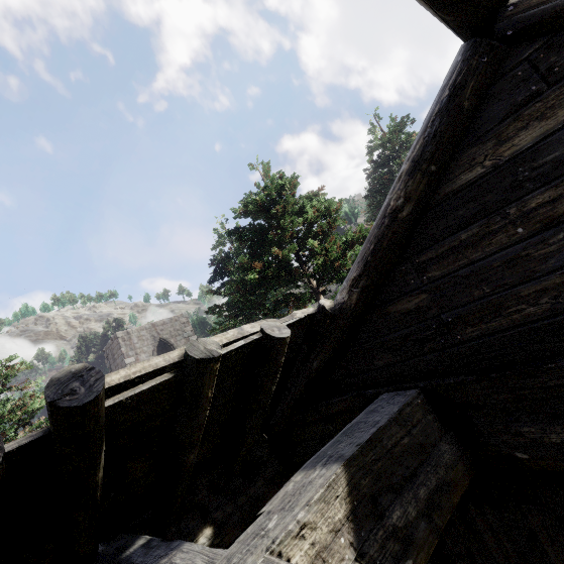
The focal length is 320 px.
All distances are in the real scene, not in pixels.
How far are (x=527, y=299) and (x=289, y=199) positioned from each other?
7.60 m

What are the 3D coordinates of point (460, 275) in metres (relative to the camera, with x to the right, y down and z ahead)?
(1.57, -0.06, 2.94)

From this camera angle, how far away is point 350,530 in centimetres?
199

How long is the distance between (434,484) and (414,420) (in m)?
0.45

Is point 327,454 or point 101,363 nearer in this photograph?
point 327,454

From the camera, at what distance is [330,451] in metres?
2.44

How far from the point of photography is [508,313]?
2736mm

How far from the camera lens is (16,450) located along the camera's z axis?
5.58 ft

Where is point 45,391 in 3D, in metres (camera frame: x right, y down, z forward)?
(-1.18, 0.54, 1.57)

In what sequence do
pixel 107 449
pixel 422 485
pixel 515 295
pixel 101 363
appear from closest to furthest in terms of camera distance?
pixel 107 449, pixel 422 485, pixel 515 295, pixel 101 363

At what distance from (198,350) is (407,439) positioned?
1.77m

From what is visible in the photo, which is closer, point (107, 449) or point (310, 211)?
point (107, 449)

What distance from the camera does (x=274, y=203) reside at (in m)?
10.5

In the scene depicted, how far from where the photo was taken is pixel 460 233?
9.52 ft

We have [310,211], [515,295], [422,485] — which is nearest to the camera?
[422,485]

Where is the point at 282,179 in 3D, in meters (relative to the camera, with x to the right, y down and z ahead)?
(-0.03, -3.66, 11.26)

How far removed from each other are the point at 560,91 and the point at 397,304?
205 cm

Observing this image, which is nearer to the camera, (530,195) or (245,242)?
(530,195)

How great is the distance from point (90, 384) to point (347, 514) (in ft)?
5.50

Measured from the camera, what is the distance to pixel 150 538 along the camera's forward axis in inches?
103

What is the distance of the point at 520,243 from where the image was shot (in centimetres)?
262

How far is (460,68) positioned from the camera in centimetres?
262

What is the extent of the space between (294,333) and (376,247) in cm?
128
